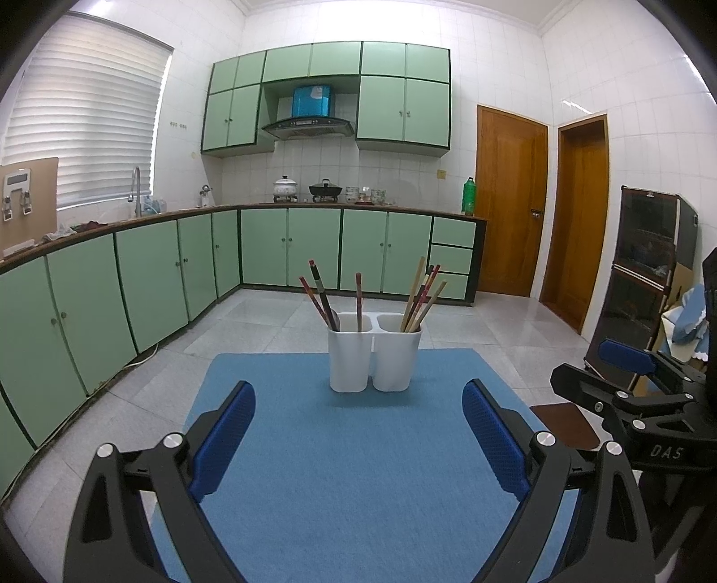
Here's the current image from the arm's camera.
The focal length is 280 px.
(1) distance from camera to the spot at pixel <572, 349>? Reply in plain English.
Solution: Looks like 162 cm.
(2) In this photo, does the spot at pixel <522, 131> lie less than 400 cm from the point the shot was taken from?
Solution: yep
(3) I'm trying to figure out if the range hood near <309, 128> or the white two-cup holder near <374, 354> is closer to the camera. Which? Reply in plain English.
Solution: The white two-cup holder.
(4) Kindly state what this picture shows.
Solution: The picture shows a kitchen with green cabinets, viewed from behind black gripper jaws facing a white container of slender sticks on a blue surface.
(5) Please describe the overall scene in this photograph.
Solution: The photograph shows a kitchen with pale green cabinets, white tiled walls and two brown wooden doors. In the foreground, a white container with two compartments holds several slender sticks on a blue surface. Black gripper parts with blue pads are visible along the lower and right edges.
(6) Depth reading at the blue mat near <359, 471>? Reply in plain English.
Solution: Estimated at 30 cm.
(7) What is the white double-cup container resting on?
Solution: The white double-cup container is resting on a blue surface.
